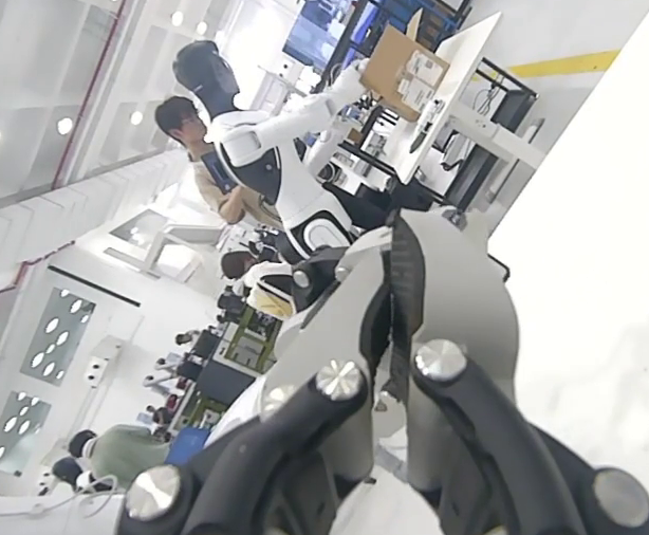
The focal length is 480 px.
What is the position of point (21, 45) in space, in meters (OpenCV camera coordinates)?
(-2.515, -1.931, 4.607)

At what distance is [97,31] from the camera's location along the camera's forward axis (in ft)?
17.09

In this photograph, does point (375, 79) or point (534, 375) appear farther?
point (375, 79)

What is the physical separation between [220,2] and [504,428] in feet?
20.27

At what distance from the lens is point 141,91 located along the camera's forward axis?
5.73m

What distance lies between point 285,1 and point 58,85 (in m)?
2.36

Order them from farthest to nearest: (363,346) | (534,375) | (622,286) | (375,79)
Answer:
1. (375,79)
2. (534,375)
3. (622,286)
4. (363,346)

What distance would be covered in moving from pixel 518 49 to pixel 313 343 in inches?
134.18

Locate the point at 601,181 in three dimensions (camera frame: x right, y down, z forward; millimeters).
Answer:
(283, -88, 429)

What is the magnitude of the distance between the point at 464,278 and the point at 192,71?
169.1cm

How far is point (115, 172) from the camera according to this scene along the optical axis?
5.79m

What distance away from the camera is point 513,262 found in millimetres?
542

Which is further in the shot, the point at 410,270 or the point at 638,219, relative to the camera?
the point at 638,219

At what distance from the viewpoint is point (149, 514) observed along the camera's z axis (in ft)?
0.25

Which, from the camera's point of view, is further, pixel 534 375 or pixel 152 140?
pixel 152 140

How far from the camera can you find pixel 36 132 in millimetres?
5232

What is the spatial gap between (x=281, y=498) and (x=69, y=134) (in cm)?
624.0

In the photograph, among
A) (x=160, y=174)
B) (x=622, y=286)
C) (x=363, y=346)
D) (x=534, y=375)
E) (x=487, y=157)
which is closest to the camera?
(x=363, y=346)

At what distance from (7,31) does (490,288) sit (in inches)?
213.88

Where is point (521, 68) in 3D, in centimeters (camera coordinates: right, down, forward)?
(123.0, -124.2, 268.4)

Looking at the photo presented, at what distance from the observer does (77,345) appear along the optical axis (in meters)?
5.75

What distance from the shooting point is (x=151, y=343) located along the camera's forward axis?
5.74 metres

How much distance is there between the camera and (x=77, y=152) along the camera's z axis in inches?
217.86
